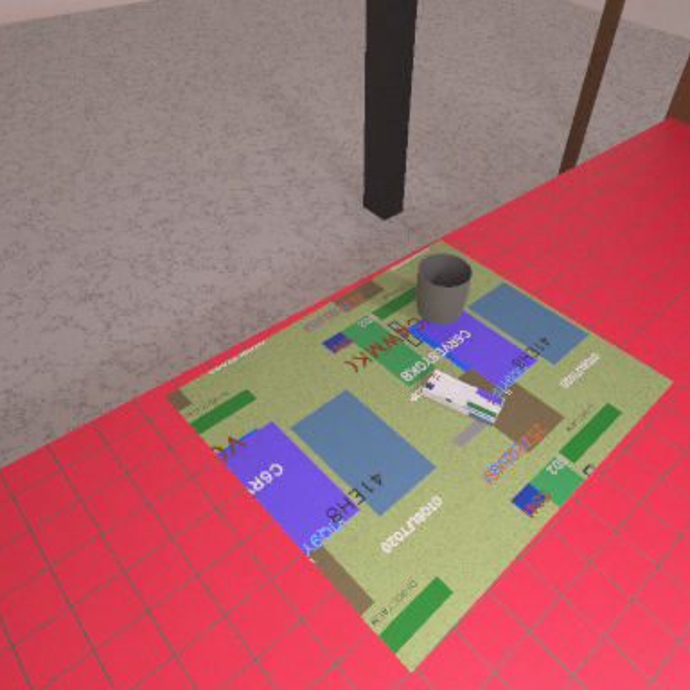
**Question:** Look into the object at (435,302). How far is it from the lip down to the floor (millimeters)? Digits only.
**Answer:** 68

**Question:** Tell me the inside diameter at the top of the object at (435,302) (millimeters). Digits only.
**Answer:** 76

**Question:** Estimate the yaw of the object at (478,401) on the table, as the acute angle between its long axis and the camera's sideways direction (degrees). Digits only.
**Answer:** 32

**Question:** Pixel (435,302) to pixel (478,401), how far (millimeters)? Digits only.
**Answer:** 164

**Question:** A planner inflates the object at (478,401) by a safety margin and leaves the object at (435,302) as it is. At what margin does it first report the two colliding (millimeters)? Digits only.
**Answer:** 101

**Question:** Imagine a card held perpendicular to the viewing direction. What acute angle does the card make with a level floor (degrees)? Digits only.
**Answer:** 44

